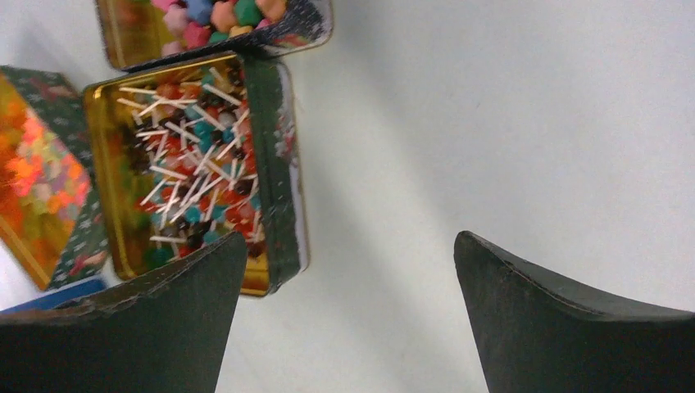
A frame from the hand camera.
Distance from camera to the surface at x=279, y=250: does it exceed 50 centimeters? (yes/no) No
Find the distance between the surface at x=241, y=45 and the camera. 23.3 centimeters
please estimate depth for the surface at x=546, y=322 7.8 centimeters
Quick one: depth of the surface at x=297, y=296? 30.5 centimeters
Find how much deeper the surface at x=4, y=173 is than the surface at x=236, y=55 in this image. 18.0 centimeters
